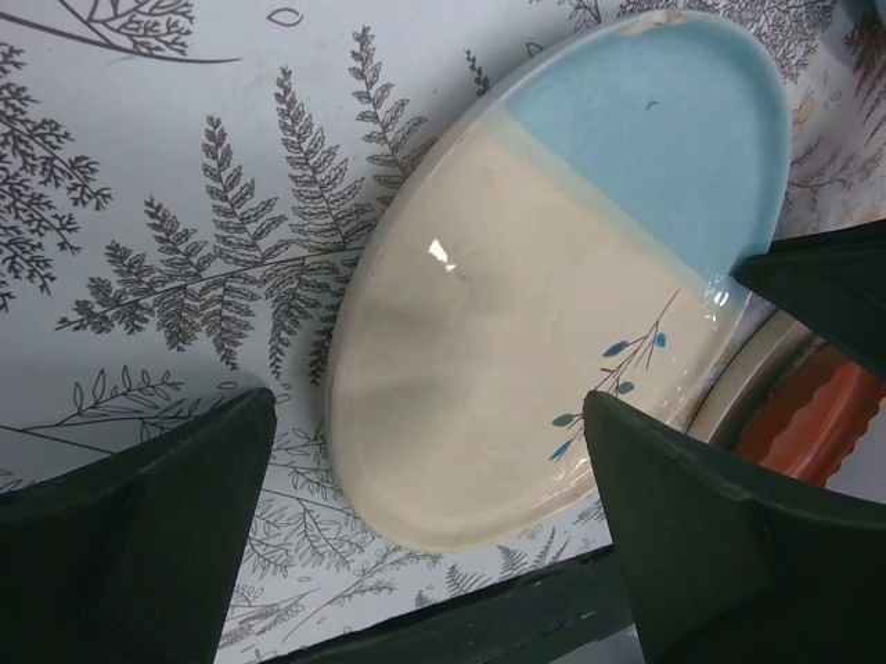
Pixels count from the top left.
Laterally, the plate at (548, 263) lies away from the gripper tips by 1.5 in right.
The plate at (548, 263) sits 6.9 in from the camera.
